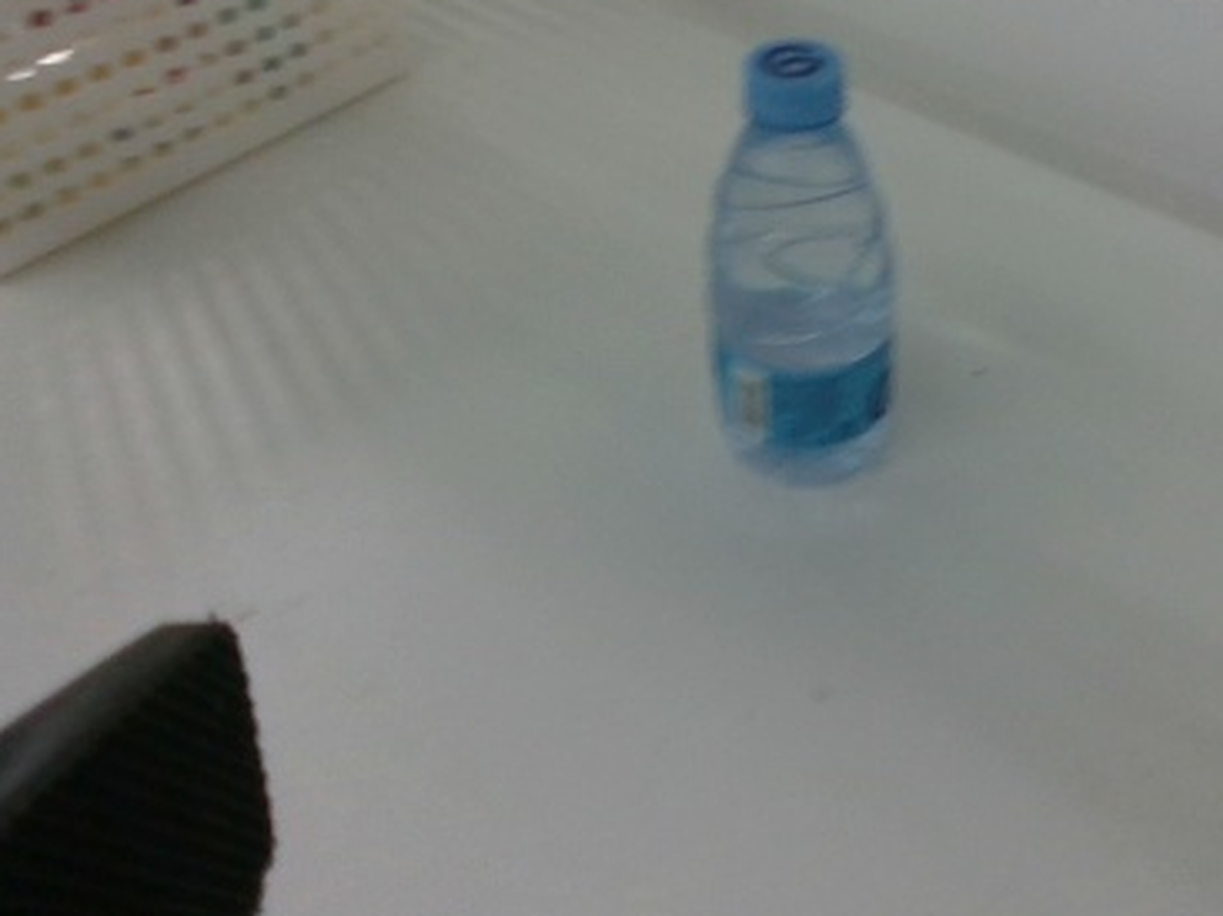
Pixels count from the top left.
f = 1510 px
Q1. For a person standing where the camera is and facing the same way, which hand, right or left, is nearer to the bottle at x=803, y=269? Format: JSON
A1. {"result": "right"}

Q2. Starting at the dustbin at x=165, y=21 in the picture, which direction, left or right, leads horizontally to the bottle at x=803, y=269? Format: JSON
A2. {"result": "right"}

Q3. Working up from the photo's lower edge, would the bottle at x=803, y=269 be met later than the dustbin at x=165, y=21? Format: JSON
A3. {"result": "no"}

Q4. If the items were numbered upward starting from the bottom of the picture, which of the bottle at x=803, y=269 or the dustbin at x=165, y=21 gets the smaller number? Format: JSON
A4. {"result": "the bottle"}

